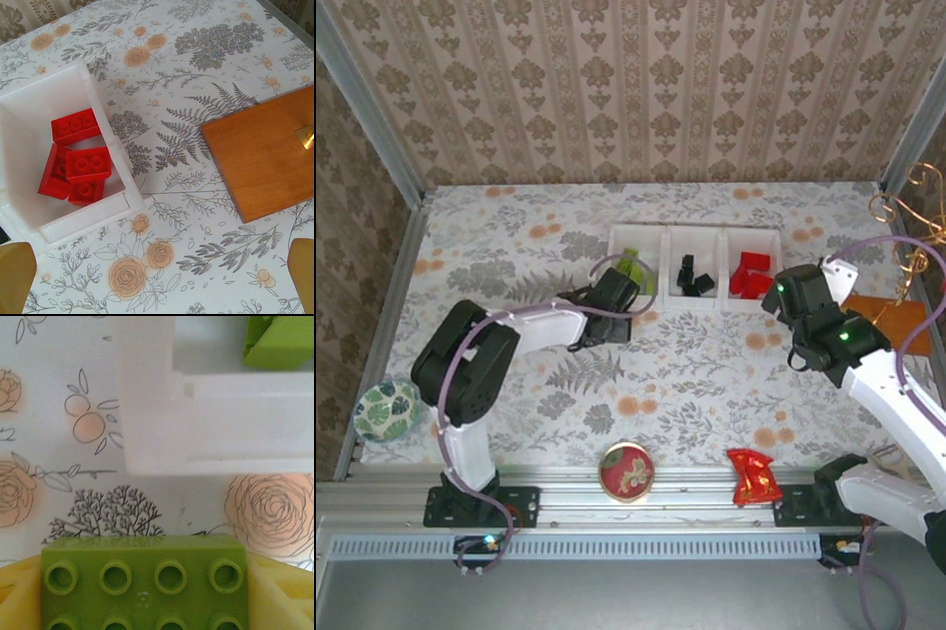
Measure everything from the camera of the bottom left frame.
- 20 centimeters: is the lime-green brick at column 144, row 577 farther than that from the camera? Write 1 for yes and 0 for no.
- 0
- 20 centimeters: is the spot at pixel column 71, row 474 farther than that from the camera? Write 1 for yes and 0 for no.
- 0
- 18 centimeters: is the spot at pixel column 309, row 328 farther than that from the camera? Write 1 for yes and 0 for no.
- 0
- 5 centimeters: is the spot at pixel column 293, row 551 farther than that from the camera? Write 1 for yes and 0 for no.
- 1
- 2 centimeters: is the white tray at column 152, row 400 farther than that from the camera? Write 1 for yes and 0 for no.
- 1
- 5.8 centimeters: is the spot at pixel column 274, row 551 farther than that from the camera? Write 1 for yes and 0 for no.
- 1
